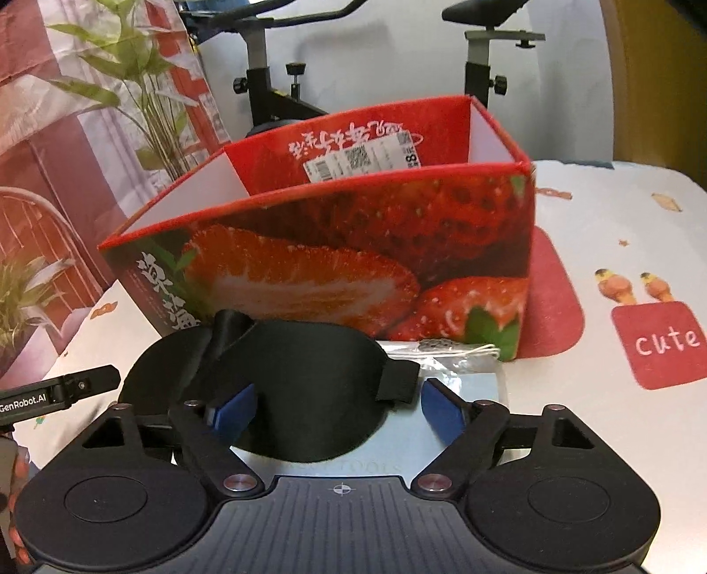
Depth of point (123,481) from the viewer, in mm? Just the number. 48
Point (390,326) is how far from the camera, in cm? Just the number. 19.5
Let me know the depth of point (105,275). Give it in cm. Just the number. 47.8
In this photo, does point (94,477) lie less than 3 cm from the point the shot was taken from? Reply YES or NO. NO
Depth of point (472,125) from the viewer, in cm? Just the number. 26.9
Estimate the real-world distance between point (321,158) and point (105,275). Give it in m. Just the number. 0.429
